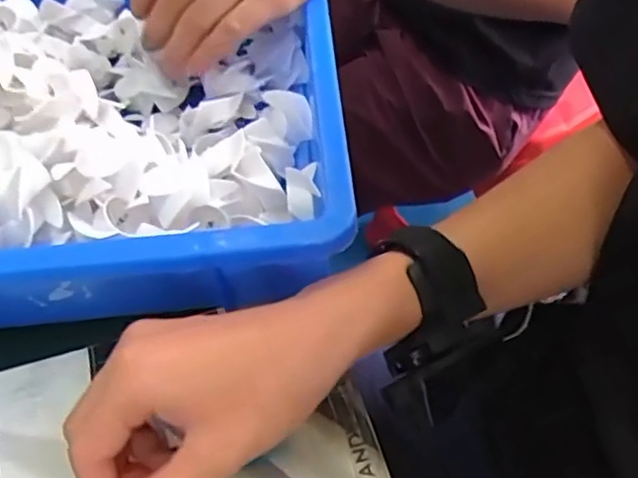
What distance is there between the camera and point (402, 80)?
690 millimetres

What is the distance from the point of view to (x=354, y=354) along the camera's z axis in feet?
0.927

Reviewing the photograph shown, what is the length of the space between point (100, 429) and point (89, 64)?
0.278 m

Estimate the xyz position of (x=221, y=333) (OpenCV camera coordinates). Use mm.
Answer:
(-40, 39, 265)

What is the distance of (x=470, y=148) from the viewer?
2.355ft

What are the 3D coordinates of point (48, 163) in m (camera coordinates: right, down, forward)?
(-0.136, -0.038, 0.322)

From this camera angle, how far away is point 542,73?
2.259ft

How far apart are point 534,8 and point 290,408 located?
35.9cm

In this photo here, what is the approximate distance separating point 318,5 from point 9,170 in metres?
0.203

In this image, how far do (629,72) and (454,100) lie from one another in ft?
1.222

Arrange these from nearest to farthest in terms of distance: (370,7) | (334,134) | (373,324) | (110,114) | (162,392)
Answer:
(162,392) → (373,324) → (334,134) → (110,114) → (370,7)

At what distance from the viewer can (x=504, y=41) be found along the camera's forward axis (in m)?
0.649

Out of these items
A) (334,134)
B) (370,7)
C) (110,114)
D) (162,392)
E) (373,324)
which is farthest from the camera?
(370,7)

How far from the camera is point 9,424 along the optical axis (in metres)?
0.330

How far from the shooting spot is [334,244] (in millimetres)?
289

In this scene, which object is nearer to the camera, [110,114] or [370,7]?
[110,114]

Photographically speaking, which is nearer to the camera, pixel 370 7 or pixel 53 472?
pixel 53 472

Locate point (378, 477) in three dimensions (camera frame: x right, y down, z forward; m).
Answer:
(0.028, 0.113, 0.301)

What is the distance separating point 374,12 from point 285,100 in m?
0.382

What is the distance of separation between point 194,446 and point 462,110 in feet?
1.777

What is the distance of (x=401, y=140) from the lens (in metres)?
0.719

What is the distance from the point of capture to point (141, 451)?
0.294 m
